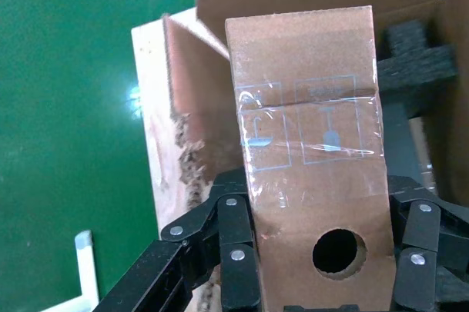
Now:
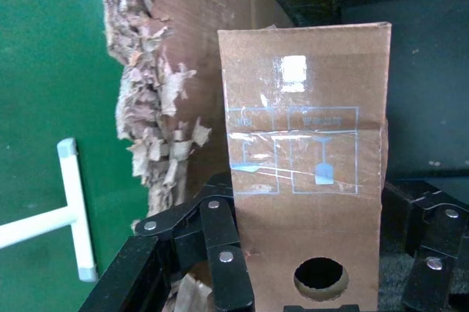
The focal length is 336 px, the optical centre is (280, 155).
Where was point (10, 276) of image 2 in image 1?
out of view
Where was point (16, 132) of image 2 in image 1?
[36, 229]
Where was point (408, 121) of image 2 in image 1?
hidden
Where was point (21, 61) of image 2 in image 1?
[46, 167]
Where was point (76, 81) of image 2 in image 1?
[94, 180]
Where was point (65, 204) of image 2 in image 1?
[79, 294]
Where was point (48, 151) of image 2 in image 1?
[65, 244]
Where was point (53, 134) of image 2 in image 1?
[71, 229]
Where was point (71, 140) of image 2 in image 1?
[88, 232]
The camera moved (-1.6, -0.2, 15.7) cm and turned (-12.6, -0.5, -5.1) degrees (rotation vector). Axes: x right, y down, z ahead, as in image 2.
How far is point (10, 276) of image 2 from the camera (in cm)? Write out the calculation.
In image 1: out of view, so can't triangulate
Estimated depth ≈ 119.9 cm
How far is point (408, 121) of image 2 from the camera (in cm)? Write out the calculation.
In image 1: hidden, so can't triangulate
Estimated depth ≈ 33.7 cm
